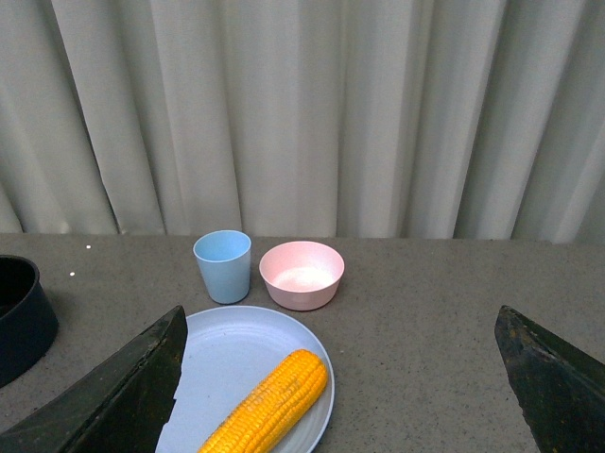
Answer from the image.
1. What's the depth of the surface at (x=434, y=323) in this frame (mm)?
I'd estimate 492mm.
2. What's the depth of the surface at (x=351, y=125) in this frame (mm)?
I'd estimate 602mm.
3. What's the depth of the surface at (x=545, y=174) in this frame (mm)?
I'd estimate 633mm.
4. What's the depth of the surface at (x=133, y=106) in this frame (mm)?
I'd estimate 572mm.
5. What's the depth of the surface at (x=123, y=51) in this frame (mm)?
I'd estimate 534mm.
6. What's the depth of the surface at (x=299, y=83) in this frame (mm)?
I'd estimate 538mm.
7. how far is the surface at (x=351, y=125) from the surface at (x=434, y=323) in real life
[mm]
Roughly 324mm in a straight line.
